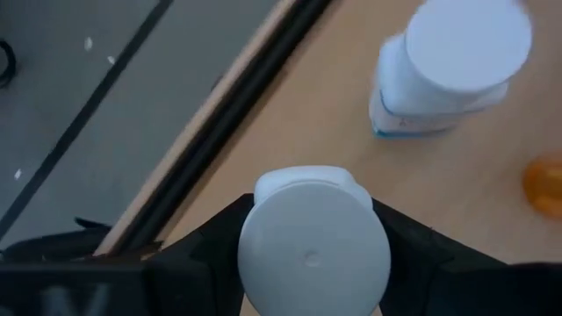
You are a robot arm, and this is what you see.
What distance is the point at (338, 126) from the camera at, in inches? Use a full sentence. Seen from the camera, the point at (338, 126) lies at a depth of 7.2 in.
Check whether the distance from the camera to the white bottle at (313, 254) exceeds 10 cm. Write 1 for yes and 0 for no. 0
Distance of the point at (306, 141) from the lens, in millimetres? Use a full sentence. From the lens, the point at (306, 141) is about 185 mm away.
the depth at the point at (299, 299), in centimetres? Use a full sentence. The point at (299, 299) lies at roughly 7.0 cm from the camera.
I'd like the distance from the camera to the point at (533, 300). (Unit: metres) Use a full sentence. The point at (533, 300) is at a depth of 0.040 m.
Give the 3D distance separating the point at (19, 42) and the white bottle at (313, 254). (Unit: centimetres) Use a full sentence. As the crow flies, the point at (19, 42) to the white bottle at (313, 254) is 201.0 cm.
